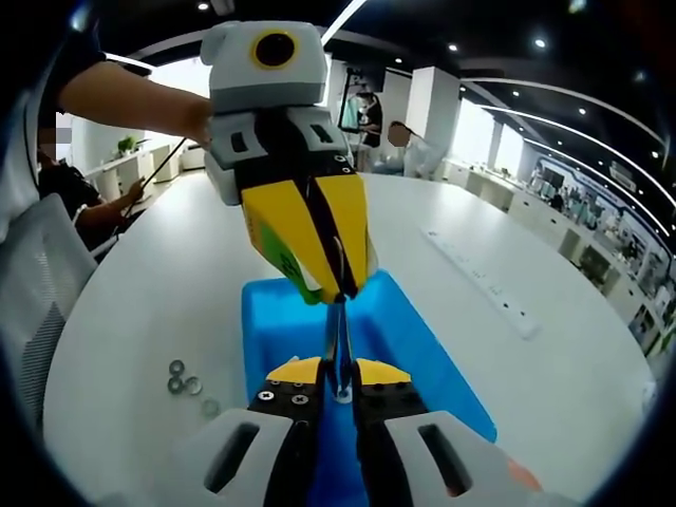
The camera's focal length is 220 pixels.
> camera to the spot at (412,273) distance pls
Approx. 28.7 centimetres
> The spot at (424,162) is how far from the camera?
Approx. 184.9 centimetres
> Do you think the spot at (400,133) or the spot at (493,192) is closer to the camera?
The spot at (400,133)
> Which sits in front relative to the camera, the spot at (205,228) or the spot at (320,81)?
The spot at (320,81)
> So how far away from us is the spot at (405,327) in this picture?
Approx. 16.2 centimetres
> how far is it the spot at (320,81) to the spot at (400,133)
Approx. 208.8 centimetres
> Distance, the spot at (424,162) to the spot at (205,228)?
Approx. 201.8 centimetres
